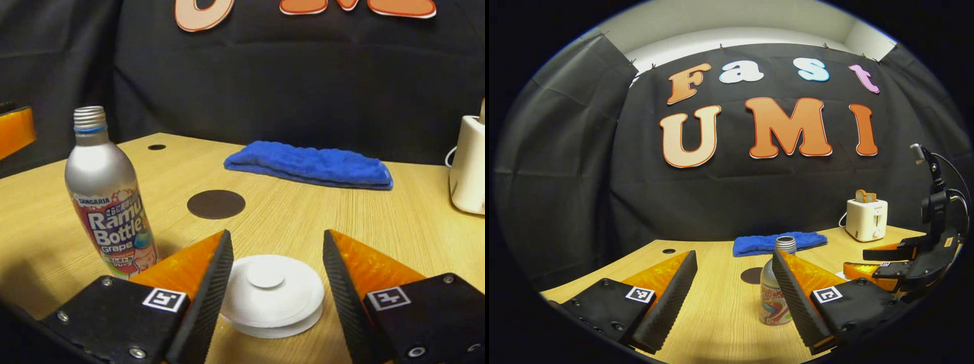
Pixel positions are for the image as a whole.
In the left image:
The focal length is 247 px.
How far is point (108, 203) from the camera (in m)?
0.136
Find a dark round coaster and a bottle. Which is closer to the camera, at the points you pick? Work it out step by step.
Dark round coaster: at (216, 203), depth ≈ 35.2 cm
Bottle: at (108, 196), depth ≈ 13.5 cm
Compare the depths: 13.5 < 35.2
Closer to the camera: bottle
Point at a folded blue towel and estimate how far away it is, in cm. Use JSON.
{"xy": [310, 165], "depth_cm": 43.9}
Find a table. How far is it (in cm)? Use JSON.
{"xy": [408, 228], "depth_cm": 27.1}
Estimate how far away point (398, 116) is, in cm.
46.5
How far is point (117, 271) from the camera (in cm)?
15.1
